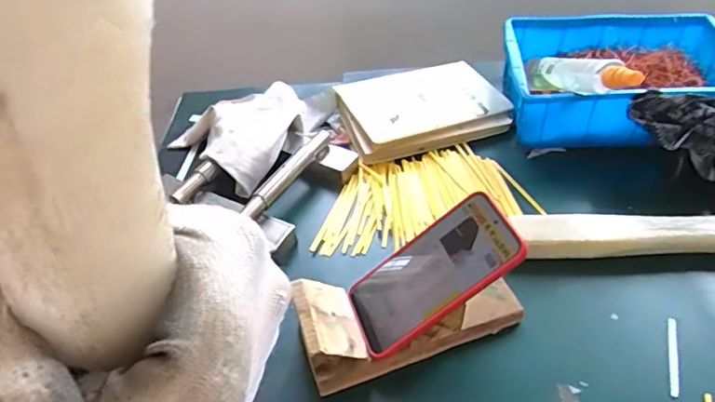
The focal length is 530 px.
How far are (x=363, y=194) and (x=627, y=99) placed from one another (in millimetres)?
329

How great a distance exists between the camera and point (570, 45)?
0.76 meters

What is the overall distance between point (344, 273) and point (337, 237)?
0.06 metres

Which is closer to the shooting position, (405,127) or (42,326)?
(42,326)

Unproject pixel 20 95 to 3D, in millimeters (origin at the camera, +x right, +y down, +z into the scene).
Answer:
(-43, -13, 67)

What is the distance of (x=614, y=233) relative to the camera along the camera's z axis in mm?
544

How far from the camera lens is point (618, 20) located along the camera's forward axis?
0.75 m

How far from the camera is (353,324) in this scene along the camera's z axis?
47.5cm

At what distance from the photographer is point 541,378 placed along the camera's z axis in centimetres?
46.9

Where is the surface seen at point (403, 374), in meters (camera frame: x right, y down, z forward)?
(0.041, 0.156, 0.479)

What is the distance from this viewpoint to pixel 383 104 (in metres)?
0.71

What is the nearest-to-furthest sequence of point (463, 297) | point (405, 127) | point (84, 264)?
1. point (84, 264)
2. point (463, 297)
3. point (405, 127)

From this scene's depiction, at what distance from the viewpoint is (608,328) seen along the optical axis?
50.0 cm

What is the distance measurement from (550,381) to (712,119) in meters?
0.34

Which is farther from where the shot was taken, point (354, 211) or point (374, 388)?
point (354, 211)

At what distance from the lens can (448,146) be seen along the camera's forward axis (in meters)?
0.69

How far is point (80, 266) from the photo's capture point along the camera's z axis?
9.2 centimetres

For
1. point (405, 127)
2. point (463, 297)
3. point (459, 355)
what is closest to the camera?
point (463, 297)

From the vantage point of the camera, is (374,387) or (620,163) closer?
(374,387)

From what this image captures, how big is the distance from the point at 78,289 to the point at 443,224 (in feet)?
1.35

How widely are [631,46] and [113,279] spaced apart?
2.640 feet

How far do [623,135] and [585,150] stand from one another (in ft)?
0.15

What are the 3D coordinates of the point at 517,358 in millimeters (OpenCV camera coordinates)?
(146, 144, 488)
